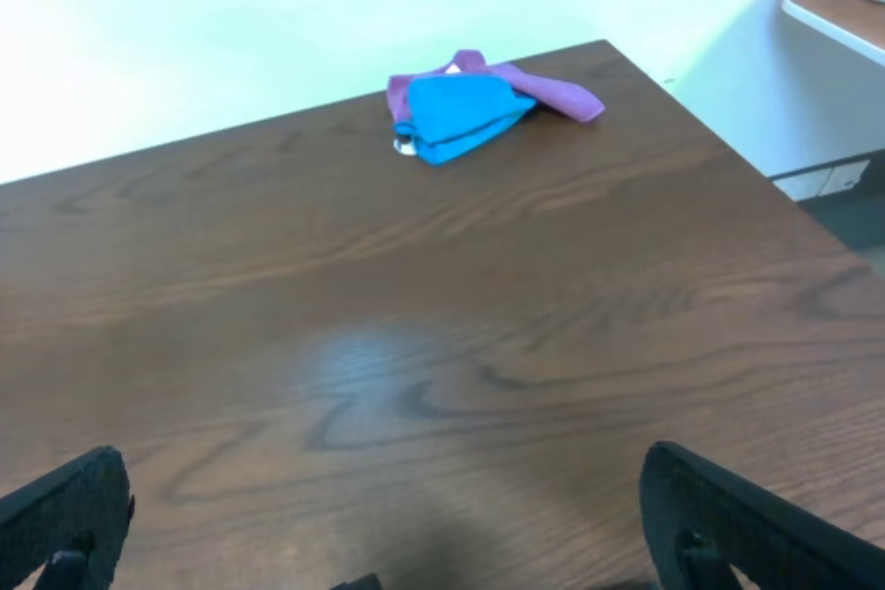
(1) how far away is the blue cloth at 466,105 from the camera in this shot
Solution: 0.694 m
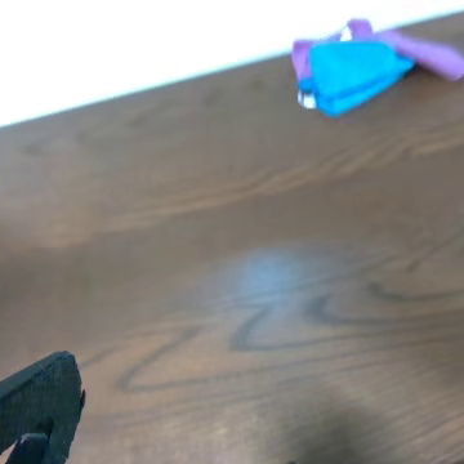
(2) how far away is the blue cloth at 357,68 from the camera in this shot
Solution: 0.668 m
